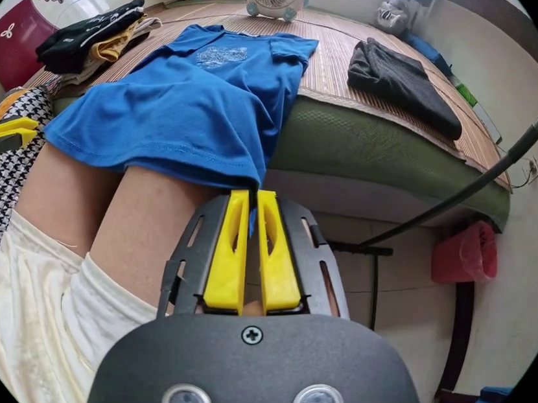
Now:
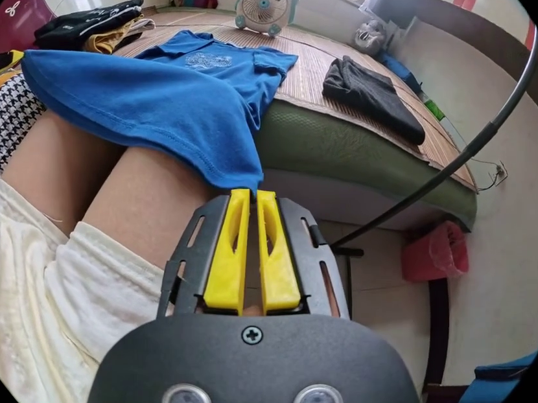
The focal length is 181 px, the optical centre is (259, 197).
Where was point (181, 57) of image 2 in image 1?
[192, 55]
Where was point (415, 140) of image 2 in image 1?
[452, 135]
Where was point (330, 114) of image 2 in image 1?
[358, 109]
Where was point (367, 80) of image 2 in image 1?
[397, 65]
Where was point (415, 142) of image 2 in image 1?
[451, 137]
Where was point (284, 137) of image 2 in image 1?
[306, 137]
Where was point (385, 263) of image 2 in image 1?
[414, 262]
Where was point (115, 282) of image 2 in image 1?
[120, 321]
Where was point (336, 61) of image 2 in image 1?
[360, 44]
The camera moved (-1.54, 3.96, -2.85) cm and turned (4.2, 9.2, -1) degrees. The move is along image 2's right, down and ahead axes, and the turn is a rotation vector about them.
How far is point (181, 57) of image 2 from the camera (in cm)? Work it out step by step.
In image 1: (192, 55)
Lens distortion: too large to triangulate
Estimated depth ~ 38.5 cm
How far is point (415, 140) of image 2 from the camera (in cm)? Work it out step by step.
In image 1: (452, 135)
Lens distortion: too large to triangulate
Estimated depth ~ 39.0 cm
